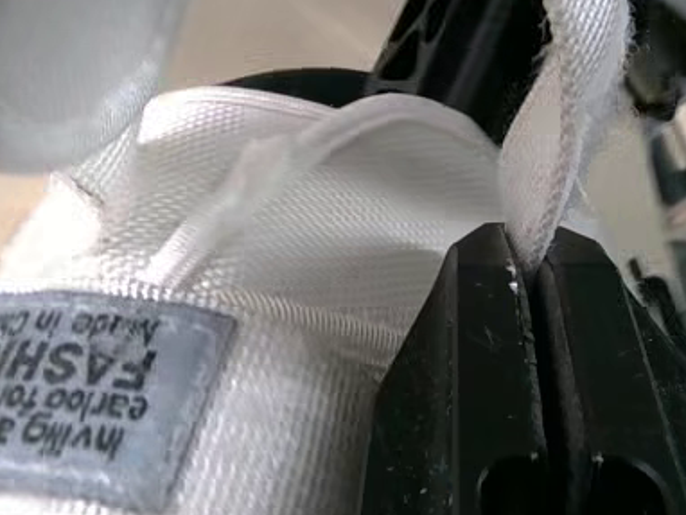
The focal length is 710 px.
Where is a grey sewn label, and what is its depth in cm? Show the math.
Location: (42, 390)
Opposite edges: (33, 495), (62, 289)
Span in the image = √((62 - 33)² + (495 - 289)²) = 208 px
True span ≈ 1.9 cm
Depth = focal length × true span / span in the image = 710 × 1.9 / 208 = 6.5 cm
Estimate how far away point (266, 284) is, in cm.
8.3
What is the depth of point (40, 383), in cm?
6.3
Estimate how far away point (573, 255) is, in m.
0.08
